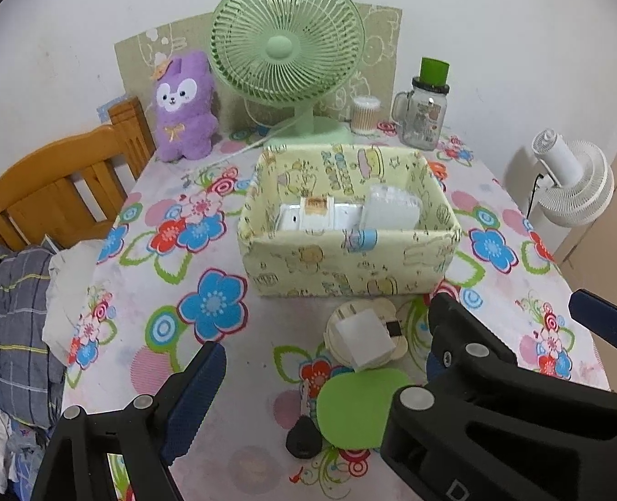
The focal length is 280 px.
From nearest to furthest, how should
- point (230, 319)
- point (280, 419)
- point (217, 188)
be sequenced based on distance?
point (280, 419) → point (230, 319) → point (217, 188)

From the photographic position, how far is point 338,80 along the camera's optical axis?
0.353 metres

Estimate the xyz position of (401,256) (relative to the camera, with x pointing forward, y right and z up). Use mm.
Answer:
(237, 81, -5)

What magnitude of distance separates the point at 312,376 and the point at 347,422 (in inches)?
2.19

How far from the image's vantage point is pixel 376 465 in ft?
0.604

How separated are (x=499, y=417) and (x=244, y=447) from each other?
232mm

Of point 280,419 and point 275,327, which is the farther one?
point 275,327

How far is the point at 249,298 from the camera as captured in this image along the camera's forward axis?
30.2 cm

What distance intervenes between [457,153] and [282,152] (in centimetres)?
39.8

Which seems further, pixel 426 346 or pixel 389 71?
pixel 389 71

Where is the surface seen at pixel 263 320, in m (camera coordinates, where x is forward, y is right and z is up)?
(0.285, -0.048, -0.072)

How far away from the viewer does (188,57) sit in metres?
0.419

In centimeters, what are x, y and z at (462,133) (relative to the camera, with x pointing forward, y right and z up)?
(62.8, 40.9, 32.5)

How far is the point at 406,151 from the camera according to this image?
321 mm

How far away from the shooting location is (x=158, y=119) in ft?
1.493

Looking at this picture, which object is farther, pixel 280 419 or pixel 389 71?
pixel 389 71

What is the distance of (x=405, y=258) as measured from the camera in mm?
238

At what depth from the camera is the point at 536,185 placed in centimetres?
57.1

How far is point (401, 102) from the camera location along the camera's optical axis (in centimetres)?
48.0

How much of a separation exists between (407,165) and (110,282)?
43.3 centimetres

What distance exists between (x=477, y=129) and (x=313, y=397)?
76.1 centimetres

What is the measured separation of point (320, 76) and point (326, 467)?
1.472 feet

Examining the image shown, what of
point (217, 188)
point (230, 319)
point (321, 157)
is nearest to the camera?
point (230, 319)
